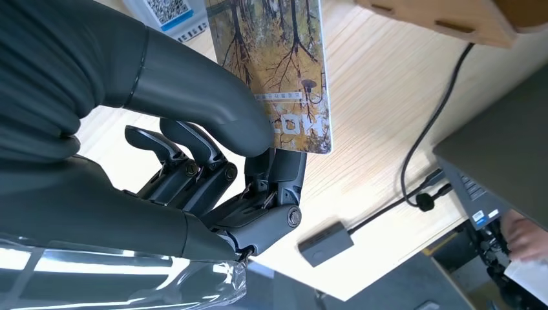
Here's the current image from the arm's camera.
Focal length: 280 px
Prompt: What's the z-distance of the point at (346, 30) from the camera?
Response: around 24.2cm

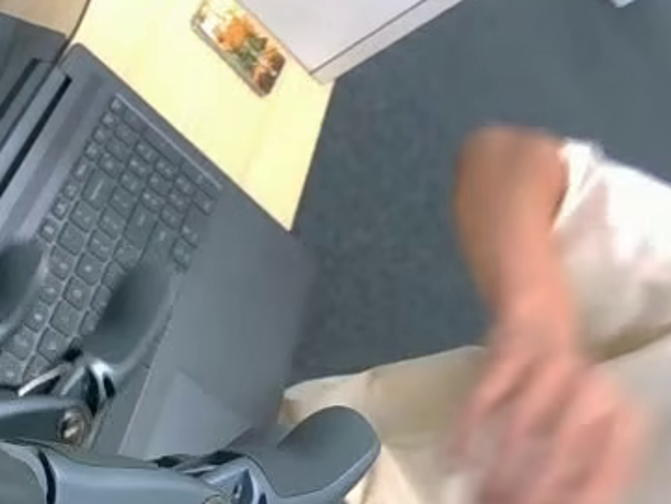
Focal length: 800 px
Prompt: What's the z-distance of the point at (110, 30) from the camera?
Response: around 57.4cm

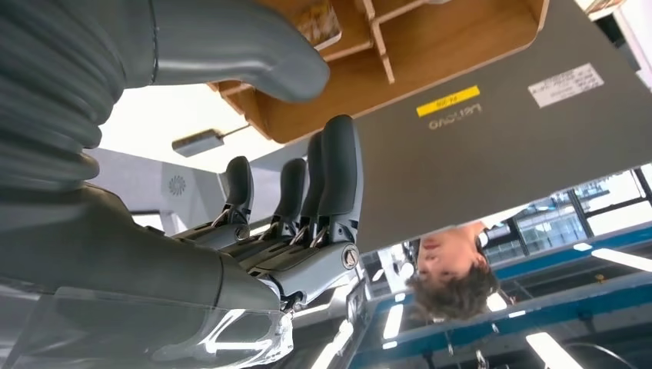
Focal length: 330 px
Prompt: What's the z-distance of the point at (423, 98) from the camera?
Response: around 42.2cm

